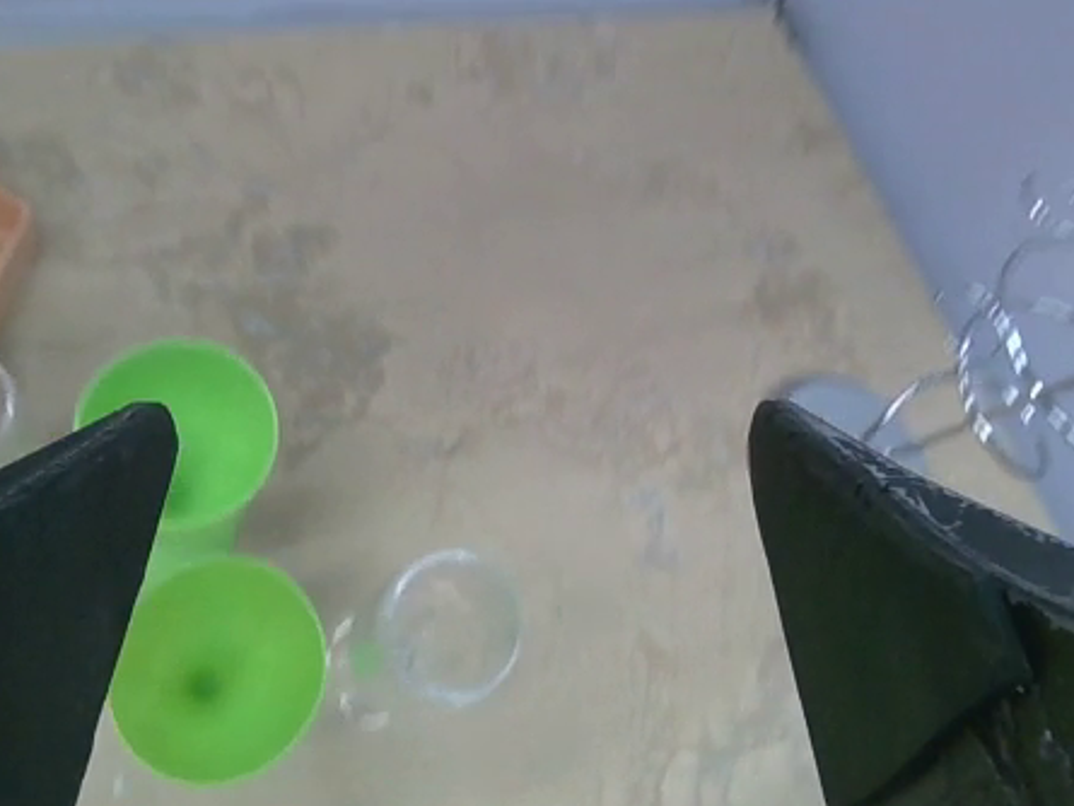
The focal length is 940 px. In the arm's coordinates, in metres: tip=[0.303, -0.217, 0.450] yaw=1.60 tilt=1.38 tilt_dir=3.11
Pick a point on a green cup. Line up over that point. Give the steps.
Green cup: at (223, 662)
Going straight down, the gripper lands at: (254, 680)
Offset right in the image ≈ -0.013 m
Offset up in the image ≈ 0.010 m
Image right, in the arm's axes = (cos(yaw), sin(yaw)) = (cos(1.60), sin(1.60)) = (-0.029, 1.000)
Image up, in the arm's axes = (-sin(yaw), cos(yaw)) = (-1.000, -0.029)
Move = offset right · image right + offset up · image up = -0.013 · (-0.029, 1.000) + 0.010 · (-1.000, -0.029) = (-0.010, -0.013) m
New position = tip + move = (0.303, -0.217) + (-0.010, -0.013) = (0.293, -0.230) m
Distance to move = √((-0.010)² + (-0.013)²) = 0.016 m
Lined up before moving (within 0.02 m)? 0.016 < 0.02, so yes
